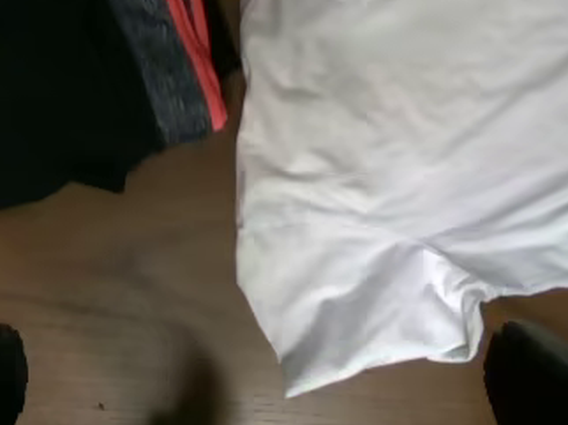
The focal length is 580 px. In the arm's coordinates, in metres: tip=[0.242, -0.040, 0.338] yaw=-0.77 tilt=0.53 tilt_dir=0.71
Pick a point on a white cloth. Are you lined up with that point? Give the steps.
White cloth: pixel (530, 2)
Going straight down, the gripper lands at: (230, 224)
Error right in the picture ≈ 0.234 m
Error up in the picture ≈ 0.177 m
Picture right, in the arm's axes = (cos(yaw), sin(yaw)) = (cos(-0.77), sin(-0.77)) = (0.718, -0.696)
Picture up, in the arm's axes = (-sin(yaw), cos(yaw)) = (0.696, 0.718)
Move = error right × picture right + error up × picture up = 0.234 × (0.718, -0.696) + 0.177 × (0.696, 0.718) = (0.291, -0.036) m
New position = tip + move = (0.242, -0.040) + (0.291, -0.036) = (0.533, -0.076) m
Distance to move = √(0.291² + (-0.036)²) = 0.293 m
Lined up (within 0.02 m)? 0.293 ≥ 0.02, so no
